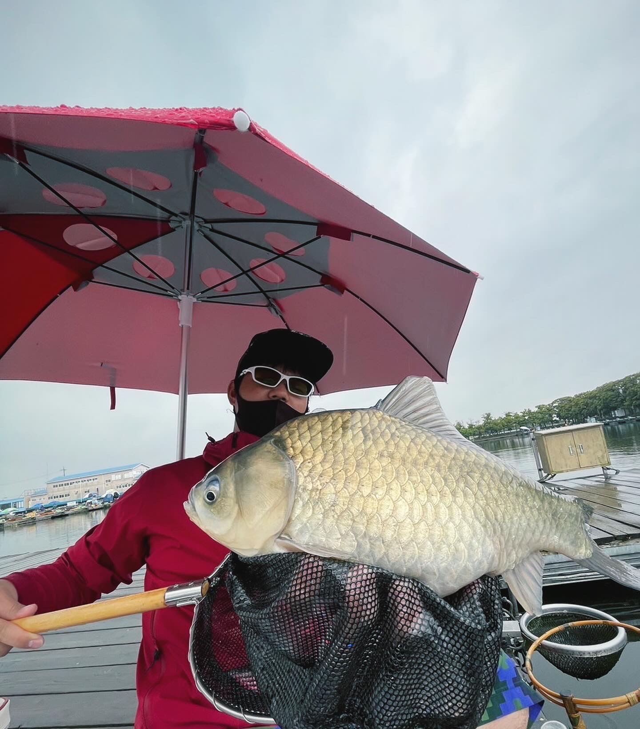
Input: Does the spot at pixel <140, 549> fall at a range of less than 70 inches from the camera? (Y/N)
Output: Y
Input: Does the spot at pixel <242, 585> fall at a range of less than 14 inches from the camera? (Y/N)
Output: N
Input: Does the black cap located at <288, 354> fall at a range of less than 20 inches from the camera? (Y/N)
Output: N
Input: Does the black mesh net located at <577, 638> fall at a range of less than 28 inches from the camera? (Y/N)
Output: N
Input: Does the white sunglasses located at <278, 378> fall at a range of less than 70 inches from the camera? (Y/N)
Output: Y
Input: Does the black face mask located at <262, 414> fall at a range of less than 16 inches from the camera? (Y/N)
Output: N
